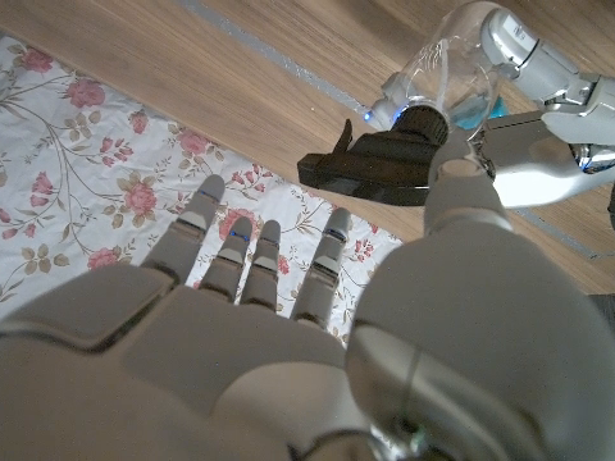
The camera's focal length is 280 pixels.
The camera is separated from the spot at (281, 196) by 65.2 cm.
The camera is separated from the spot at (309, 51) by 38.4 cm.
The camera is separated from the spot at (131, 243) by 49.7 cm.
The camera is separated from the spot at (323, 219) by 69.2 cm.
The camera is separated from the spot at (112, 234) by 48.7 cm.
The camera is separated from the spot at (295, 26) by 35.8 cm.
